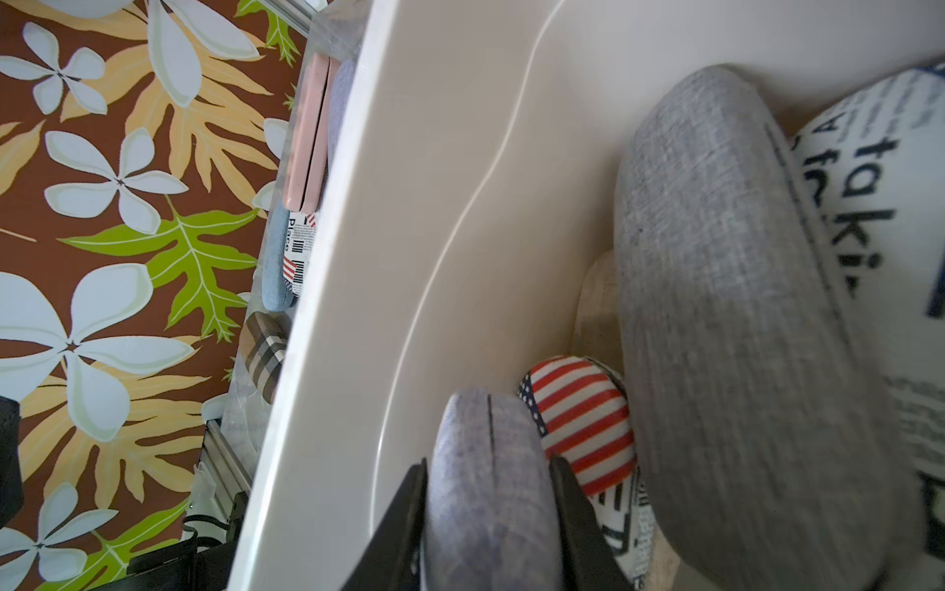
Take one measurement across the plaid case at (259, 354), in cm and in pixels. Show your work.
True size ~ 8.7 cm
Edges: (253, 381), (269, 315)
Size in pixels = sqrt((269 - 253)**2 + (381 - 315)**2) = 68 px
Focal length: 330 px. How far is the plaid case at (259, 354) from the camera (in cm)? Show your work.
Distance from the camera = focal length * true size / size in pixels = 330 * 8.7 / 68 = 42.2 cm
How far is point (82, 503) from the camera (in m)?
0.506
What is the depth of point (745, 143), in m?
0.100
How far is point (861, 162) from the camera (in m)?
0.093
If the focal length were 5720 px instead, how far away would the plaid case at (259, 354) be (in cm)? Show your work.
Distance from the camera = focal length * true size / size in pixels = 5720 * 8.7 / 68 = 731.8 cm
